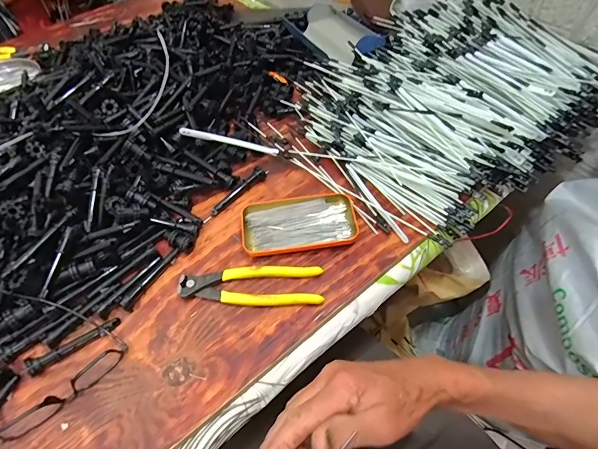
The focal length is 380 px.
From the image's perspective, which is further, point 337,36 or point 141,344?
point 337,36

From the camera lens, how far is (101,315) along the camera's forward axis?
16.71 inches

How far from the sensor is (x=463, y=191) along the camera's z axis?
0.49m

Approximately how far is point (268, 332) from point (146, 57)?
51.5 cm

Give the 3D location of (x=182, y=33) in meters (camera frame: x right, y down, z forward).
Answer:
(-0.206, -0.336, 0.664)

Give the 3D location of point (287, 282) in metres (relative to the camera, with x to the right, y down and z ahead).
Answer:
(-0.013, 0.069, 0.450)

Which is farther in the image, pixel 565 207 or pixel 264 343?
pixel 565 207

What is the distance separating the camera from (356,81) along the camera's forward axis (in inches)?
21.93

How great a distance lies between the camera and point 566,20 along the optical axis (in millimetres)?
655

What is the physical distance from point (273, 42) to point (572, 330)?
2.216 feet

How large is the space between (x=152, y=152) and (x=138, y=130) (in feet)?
0.12

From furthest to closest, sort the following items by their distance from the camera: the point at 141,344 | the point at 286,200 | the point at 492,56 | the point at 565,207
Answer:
the point at 565,207, the point at 492,56, the point at 286,200, the point at 141,344

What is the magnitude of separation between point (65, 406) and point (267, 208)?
0.31m

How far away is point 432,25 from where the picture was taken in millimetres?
614

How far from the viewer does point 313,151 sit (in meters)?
0.57

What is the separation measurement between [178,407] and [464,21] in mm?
692

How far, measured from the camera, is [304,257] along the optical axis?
47.0cm

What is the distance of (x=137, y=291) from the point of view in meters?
0.43

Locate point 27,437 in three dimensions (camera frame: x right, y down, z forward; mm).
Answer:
(-264, 207, 365)

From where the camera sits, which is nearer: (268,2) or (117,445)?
(117,445)

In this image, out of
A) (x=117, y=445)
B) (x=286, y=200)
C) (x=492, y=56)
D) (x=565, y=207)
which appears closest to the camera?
(x=117, y=445)

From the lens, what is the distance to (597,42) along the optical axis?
2.035ft

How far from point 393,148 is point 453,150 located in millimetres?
78
